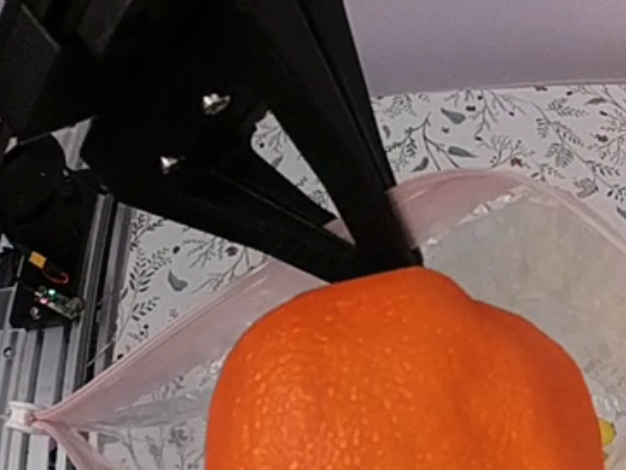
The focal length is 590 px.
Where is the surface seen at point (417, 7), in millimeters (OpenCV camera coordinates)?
(116, -267, 648)

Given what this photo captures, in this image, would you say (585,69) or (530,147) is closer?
(530,147)

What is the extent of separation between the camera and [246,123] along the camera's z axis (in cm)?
15.4

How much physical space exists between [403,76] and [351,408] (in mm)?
693

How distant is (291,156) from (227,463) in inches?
22.10

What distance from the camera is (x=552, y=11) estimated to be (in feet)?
2.13

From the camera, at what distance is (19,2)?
0.10m

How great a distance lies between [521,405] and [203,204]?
0.09 meters

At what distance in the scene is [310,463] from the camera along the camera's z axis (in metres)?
0.07

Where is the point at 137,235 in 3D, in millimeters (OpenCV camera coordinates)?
(-177, 0, 579)

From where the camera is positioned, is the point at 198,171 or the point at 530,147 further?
the point at 530,147

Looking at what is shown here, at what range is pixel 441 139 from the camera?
61.8cm

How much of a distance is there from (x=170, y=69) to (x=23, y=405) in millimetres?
449

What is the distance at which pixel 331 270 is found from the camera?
0.14 metres

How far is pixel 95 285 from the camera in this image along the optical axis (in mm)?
545

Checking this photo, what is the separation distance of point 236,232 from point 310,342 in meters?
0.07

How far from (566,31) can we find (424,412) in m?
0.73

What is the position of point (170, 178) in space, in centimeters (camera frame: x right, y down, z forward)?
(-3.5, -1.4, 14.3)

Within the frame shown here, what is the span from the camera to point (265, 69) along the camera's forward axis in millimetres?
120

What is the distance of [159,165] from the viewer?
140 mm

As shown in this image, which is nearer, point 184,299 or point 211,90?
point 211,90

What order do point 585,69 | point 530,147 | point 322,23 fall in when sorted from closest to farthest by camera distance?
point 322,23
point 530,147
point 585,69

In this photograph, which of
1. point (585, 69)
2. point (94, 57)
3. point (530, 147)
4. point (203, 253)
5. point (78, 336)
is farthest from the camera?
point (585, 69)
